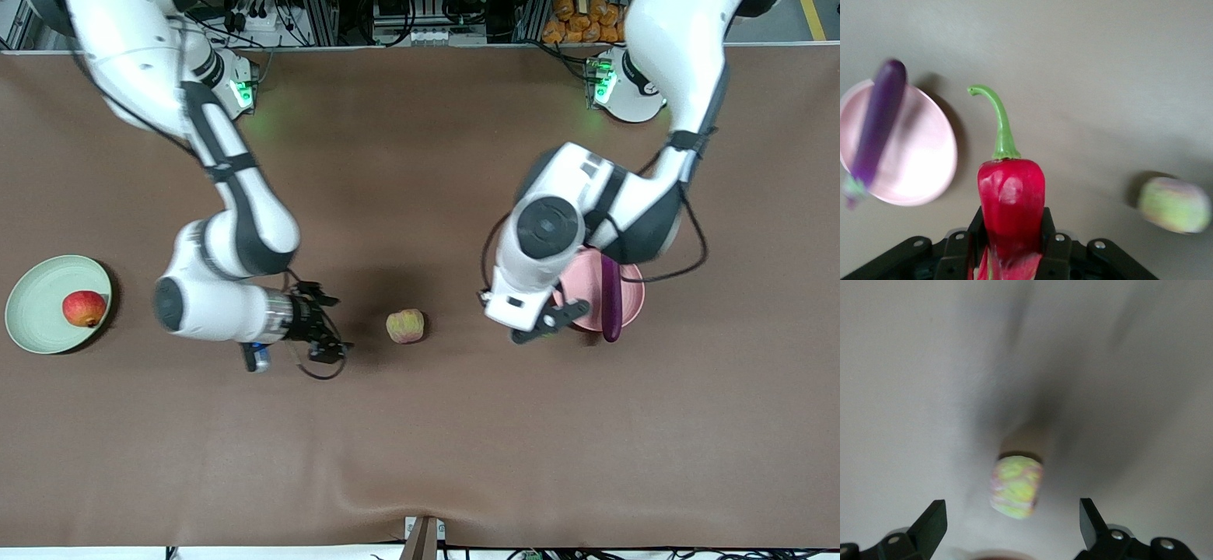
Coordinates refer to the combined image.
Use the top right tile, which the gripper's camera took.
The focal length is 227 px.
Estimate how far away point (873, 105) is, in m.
0.288
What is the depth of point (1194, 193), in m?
0.282
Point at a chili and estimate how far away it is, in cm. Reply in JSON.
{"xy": [1010, 206], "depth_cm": 12.4}
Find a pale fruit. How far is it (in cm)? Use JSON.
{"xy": [1173, 205], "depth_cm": 28.0}
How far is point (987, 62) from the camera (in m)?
0.322
